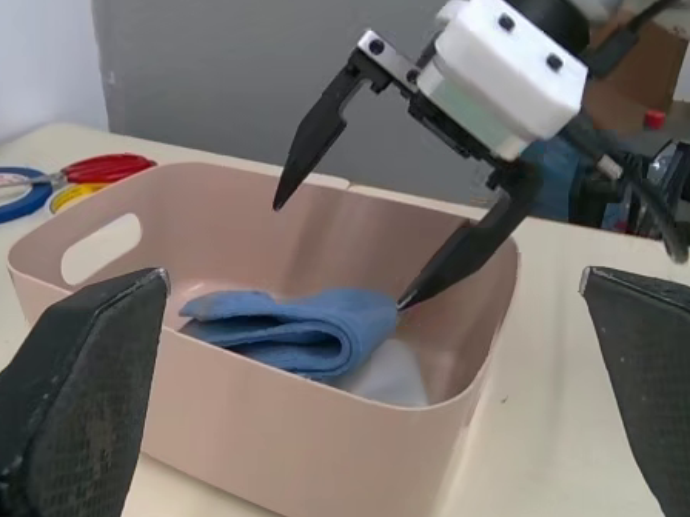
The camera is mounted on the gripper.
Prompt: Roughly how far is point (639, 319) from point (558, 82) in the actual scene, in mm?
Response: 137

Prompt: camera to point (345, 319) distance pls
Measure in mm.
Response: 292

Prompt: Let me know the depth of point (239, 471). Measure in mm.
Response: 275

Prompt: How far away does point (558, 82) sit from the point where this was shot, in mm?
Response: 202

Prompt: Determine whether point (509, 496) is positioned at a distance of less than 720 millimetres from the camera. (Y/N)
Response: Y

